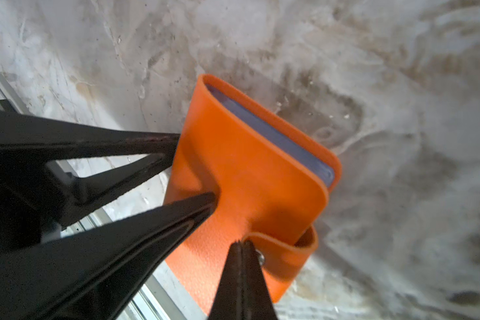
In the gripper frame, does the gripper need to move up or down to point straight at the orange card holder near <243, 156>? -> up
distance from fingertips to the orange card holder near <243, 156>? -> 4cm
